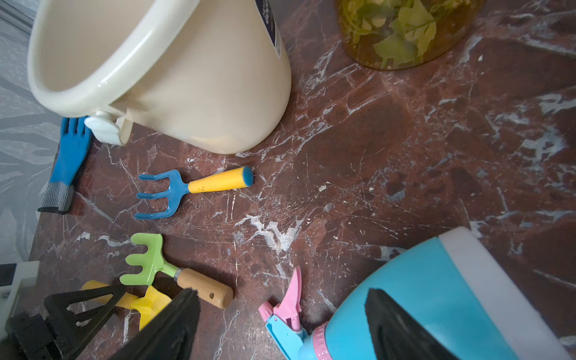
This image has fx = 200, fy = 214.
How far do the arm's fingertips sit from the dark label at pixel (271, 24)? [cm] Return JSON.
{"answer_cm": 21}
